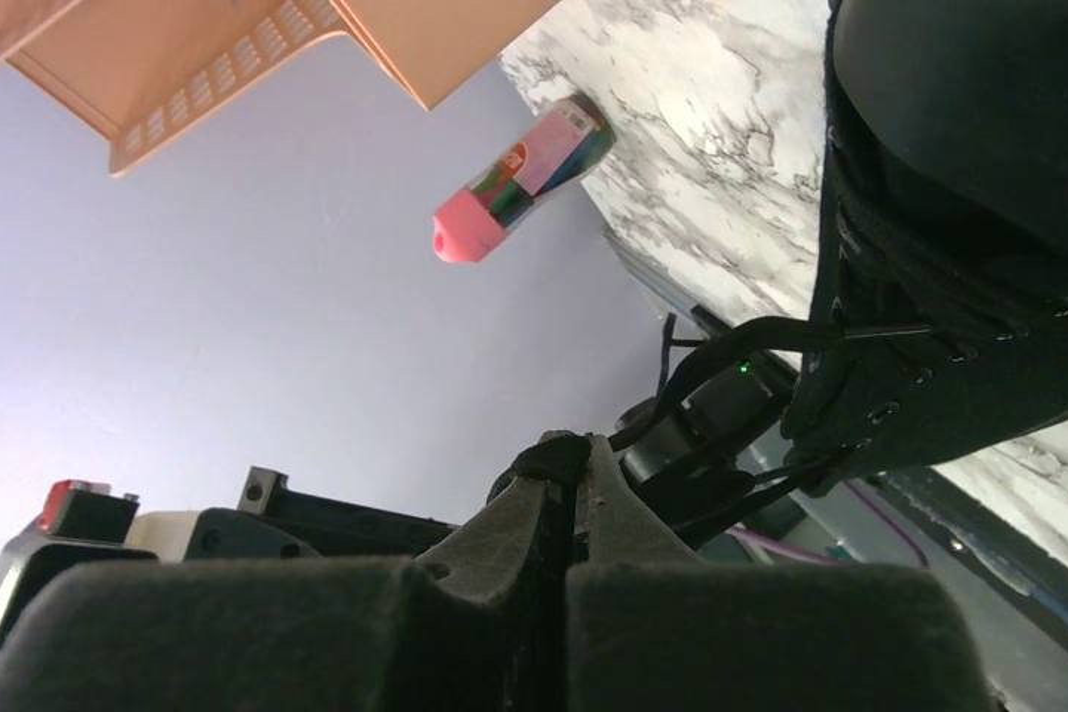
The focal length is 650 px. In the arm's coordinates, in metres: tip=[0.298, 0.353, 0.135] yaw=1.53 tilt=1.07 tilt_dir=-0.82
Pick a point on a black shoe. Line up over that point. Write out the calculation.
Black shoe: pixel (1022, 300)
Where the gripper would land: (819, 252)
Error right in the image ≈ 0.024 m
Error up in the image ≈ 0.043 m (as if seen from straight overhead; perspective puts the point's pixel below the landing spot)
Image right, in the arm's axes = (cos(yaw), sin(yaw)) = (cos(1.53), sin(1.53)) = (0.041, 0.999)
Image up, in the arm's axes = (-sin(yaw), cos(yaw)) = (-0.999, 0.041)
Move = error right * image right + error up * image up = 0.024 * (0.041, 0.999) + 0.043 * (-0.999, 0.041) = (-0.042, 0.026) m
Goal = tip + move = (0.298, 0.353) + (-0.042, 0.026) = (0.256, 0.379) m
Distance to move = sqrt((-0.042)^2 + 0.026^2) = 0.049 m
Lined up already (within 0.02 m)? 0.049 >= 0.02, so no
